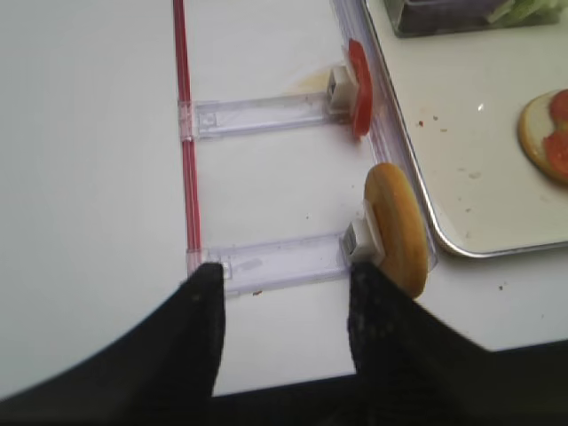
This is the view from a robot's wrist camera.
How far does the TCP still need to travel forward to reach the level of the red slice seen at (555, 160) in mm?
About 245 millimeters.

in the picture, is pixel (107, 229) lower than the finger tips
No.

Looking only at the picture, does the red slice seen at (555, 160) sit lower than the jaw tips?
No.

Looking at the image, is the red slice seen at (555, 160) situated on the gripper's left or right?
Right.

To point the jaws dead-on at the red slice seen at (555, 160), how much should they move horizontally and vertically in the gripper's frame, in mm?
Right 227 millimeters; down 38 millimeters.

